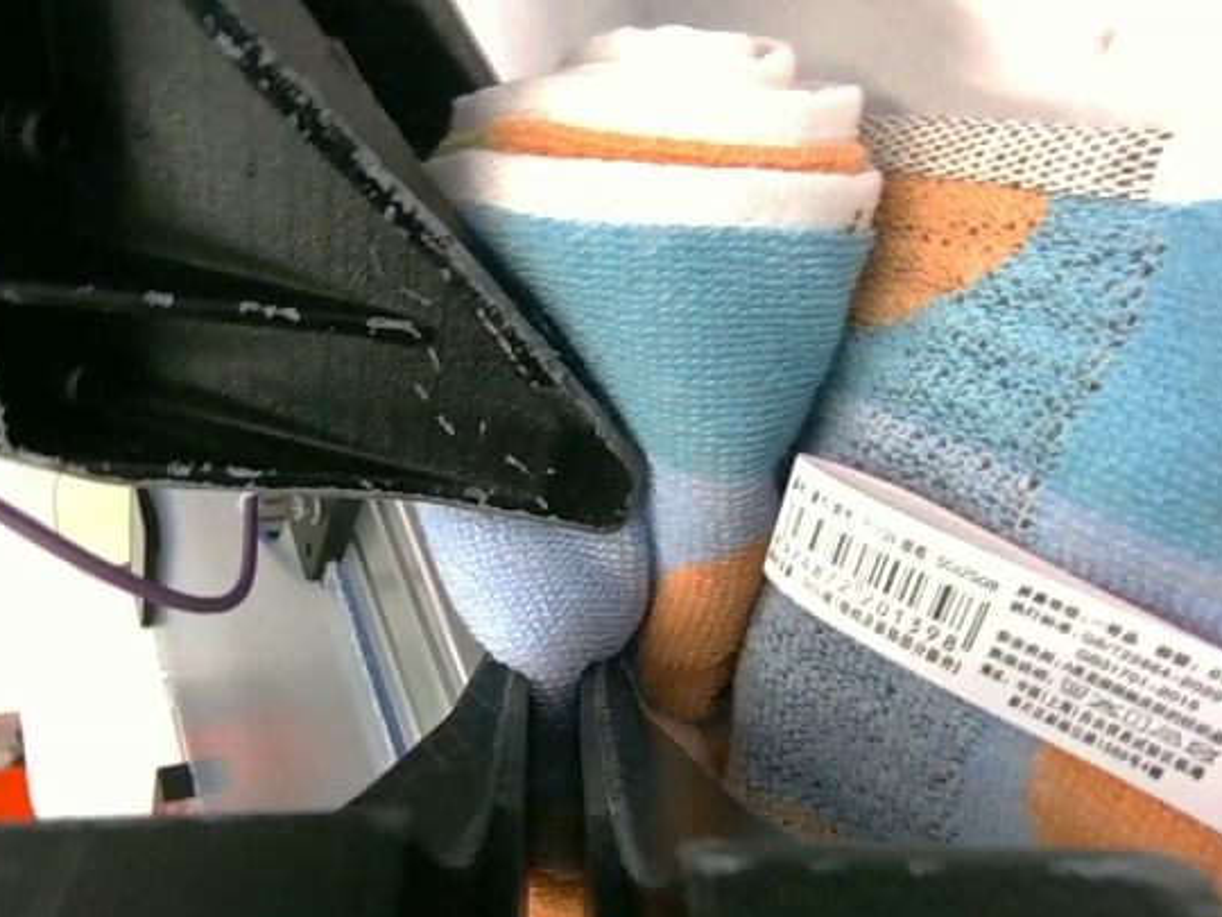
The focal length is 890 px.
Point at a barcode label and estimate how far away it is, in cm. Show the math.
Position in the image: (1001, 657)
Edges: (989, 714), (1064, 573)
Span in pixels = √((1064 - 989)² + (714 - 573)²) = 160 px
Actual span ≈ 1.8 cm
Depth = focal length · actual span / span in pixels = 890 · 1.8 / 160 = 10.0 cm
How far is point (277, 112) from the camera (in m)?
0.095
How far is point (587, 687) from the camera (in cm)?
12.2
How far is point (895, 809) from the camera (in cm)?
11.5
